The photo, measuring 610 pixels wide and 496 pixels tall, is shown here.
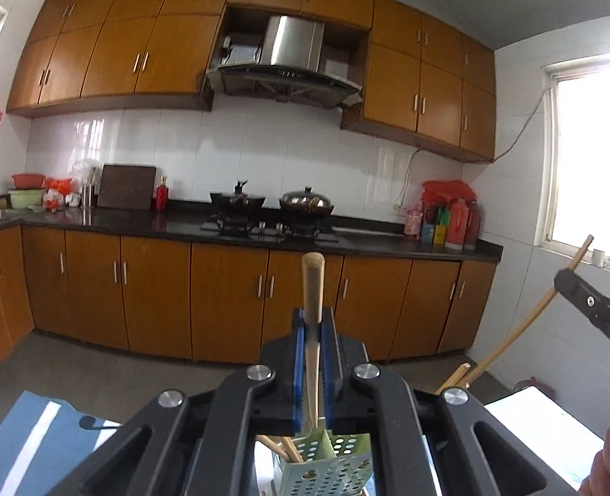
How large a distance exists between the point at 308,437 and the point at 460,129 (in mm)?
2025

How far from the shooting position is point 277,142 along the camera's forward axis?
183.1 centimetres

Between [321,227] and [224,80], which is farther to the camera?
[321,227]

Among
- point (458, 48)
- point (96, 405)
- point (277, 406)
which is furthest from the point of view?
point (458, 48)

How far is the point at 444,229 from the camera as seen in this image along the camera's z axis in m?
1.917

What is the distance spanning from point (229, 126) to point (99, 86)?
0.939 meters

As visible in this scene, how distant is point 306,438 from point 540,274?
5.839 feet

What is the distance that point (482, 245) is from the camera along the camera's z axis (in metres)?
1.845

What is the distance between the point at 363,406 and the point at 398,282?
159.5 cm

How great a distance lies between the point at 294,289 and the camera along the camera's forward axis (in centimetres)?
145.5

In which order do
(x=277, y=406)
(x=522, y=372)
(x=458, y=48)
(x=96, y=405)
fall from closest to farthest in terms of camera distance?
(x=277, y=406), (x=96, y=405), (x=522, y=372), (x=458, y=48)

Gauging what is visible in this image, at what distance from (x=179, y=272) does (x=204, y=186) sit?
0.717m

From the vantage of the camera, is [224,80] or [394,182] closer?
[224,80]

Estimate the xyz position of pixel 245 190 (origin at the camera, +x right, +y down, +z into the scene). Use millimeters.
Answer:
(-399, -380, 1858)

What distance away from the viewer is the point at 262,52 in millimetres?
1392

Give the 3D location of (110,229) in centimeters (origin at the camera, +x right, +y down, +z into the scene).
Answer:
(-98.0, -9.1, 120.0)

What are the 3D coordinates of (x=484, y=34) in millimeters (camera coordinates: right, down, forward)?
(1405, -1690, 1444)

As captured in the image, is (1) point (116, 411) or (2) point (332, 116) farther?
(2) point (332, 116)

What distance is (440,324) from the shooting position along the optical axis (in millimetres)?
1704

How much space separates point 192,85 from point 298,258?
1.112 m

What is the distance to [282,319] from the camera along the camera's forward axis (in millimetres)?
1483

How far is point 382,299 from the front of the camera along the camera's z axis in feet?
5.151

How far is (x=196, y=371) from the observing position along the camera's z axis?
4.677 ft
